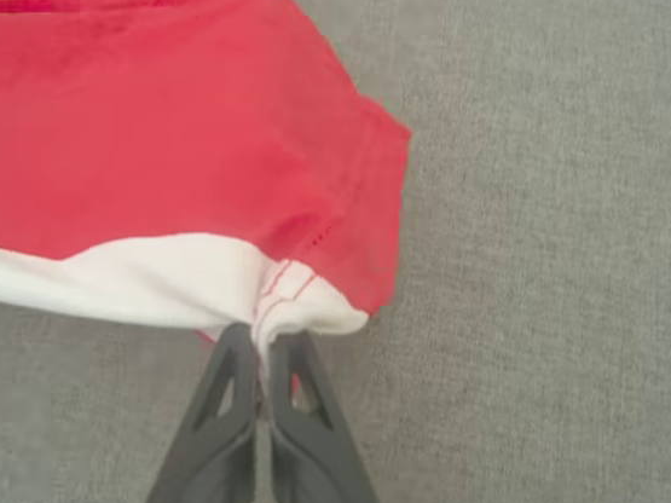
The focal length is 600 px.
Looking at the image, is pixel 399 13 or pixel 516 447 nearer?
pixel 516 447

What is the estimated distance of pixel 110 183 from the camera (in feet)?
0.605

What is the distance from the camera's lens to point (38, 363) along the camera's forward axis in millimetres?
197

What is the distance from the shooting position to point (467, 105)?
24.7 centimetres

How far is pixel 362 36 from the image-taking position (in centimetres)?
26.5

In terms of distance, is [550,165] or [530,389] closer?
[530,389]

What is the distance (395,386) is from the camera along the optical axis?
19.5 cm

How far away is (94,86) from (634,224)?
0.651 feet

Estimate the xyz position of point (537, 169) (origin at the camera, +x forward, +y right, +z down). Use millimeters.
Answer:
(232, 75, -30)

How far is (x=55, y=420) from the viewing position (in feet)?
0.621

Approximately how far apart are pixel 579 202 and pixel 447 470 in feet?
0.359

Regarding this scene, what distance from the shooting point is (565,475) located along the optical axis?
184 mm

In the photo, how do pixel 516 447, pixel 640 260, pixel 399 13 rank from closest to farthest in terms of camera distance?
pixel 516 447 → pixel 640 260 → pixel 399 13

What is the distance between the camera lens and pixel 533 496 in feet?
0.594

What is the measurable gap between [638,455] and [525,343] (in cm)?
4.8

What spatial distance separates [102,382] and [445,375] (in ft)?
0.382

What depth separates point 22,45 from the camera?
0.221m

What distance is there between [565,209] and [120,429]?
17.5 centimetres

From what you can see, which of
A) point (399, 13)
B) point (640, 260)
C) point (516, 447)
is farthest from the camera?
point (399, 13)

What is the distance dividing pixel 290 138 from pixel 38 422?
0.127 meters

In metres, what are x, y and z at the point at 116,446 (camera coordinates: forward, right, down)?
(0.186, -0.073, 0.065)

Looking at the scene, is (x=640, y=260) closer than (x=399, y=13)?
Yes

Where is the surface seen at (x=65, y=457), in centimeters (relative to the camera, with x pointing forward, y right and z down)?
(18.4, -9.0, 6.8)
